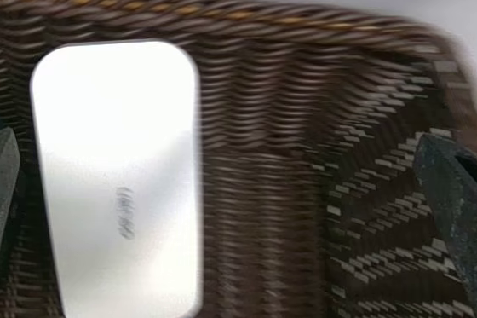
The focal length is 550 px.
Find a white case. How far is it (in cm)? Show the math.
Position in the image: (113, 88)
Edges: (43, 192), (200, 181)
Size in pixels = sqrt((200 - 43)^2 + (192 - 181)^2) = 157 px
True size: about 6.3 cm
Depth = focal length * true size / size in pixels = 550 * 6.3 / 157 = 22.1 cm
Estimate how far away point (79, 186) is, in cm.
21.6
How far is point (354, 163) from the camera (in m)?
0.276
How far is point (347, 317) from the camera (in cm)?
27.2
